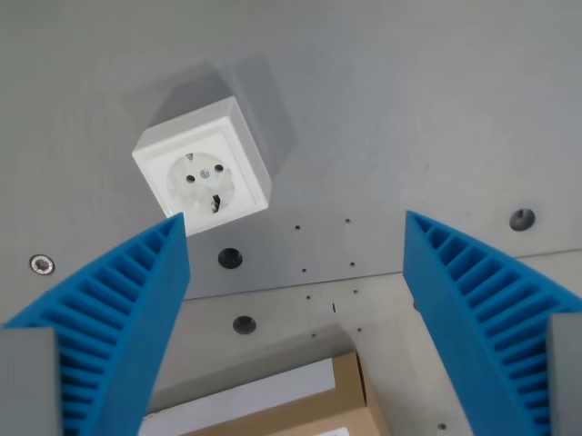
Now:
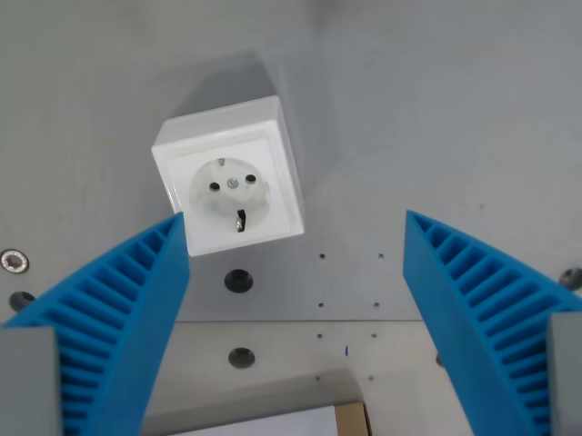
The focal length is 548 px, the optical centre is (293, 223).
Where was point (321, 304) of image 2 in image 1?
[304, 270]
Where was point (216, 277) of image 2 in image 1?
[210, 257]
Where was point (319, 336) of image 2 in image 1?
[308, 298]
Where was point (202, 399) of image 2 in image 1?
[217, 365]
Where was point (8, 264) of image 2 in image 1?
[38, 268]
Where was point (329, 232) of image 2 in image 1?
[299, 206]
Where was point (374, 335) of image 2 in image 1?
[355, 291]
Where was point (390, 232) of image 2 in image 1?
[352, 199]
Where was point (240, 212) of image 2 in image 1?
[215, 197]
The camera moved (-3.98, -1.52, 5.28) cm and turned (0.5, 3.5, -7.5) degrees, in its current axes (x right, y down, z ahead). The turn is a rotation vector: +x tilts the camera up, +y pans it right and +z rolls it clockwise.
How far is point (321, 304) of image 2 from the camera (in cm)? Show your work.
Match in image 1: (304, 270)
Lens distortion: small
Without the rotation = (304, 270) rotated by (-0.5, -3.5, 7.5) degrees = (264, 274)
Parallax in x = 264 - 321 = -57 px
Pixels from centre = 264 - 293 = -29 px
Depth = (focal length * move right - pixels from centre * move ahead) / parallax = (548 * (-3.98) - (-29) * 5.28) / (-57) = (-2181.04 - (-153.12)) / (-57) = -2027.92 / (-57) = 35.6 cm
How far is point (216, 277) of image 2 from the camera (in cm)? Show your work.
Match in image 1: (210, 257)
Lens distortion: small
Without the rotation = (210, 257) rotated by (-0.5, -3.5, 7.5) degrees = (171, 249)
Parallax in x = 171 - 216 = -45 px
Pixels from centre = 171 - 293 = -122 px
Depth = (focal length * move right - pixels from centre * move ahead) / parallax = (548 * (-3.98) - (-122) * 5.28) / (-45) = (-2181.04 - (-644.16)) / (-45) = -1536.88 / (-45) = 34.2 cm
